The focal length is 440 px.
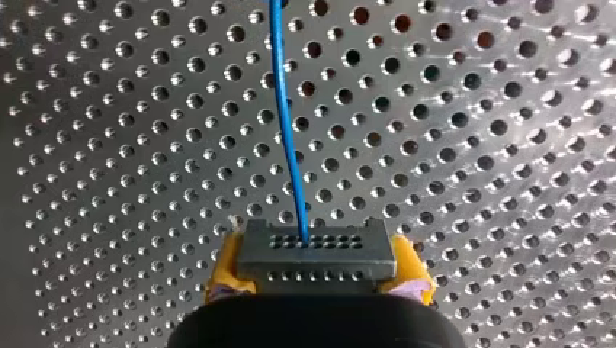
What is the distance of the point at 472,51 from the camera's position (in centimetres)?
21.3

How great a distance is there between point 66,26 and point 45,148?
0.258 feet

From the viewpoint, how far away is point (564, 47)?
206mm

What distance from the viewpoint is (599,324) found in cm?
26.7

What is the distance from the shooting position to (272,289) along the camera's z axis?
115 millimetres

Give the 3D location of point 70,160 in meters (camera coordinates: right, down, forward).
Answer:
(-0.148, -0.016, 0.271)

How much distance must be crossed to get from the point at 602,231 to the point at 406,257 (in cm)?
18.1

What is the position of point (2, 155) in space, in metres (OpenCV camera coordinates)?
(-0.194, -0.019, 0.277)

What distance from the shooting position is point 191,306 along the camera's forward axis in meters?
0.31

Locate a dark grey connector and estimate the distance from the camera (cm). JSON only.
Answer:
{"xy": [317, 245], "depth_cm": 11.7}

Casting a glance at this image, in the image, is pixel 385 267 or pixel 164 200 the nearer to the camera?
pixel 385 267

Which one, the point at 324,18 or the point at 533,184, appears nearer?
the point at 324,18

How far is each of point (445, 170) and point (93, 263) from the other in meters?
0.24

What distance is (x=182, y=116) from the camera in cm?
25.1

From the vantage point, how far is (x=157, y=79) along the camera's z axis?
241 millimetres

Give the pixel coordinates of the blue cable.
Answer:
(286, 123)

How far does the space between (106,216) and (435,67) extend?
0.723 ft

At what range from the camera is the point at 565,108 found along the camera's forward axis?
0.22m

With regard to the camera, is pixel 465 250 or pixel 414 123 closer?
pixel 414 123
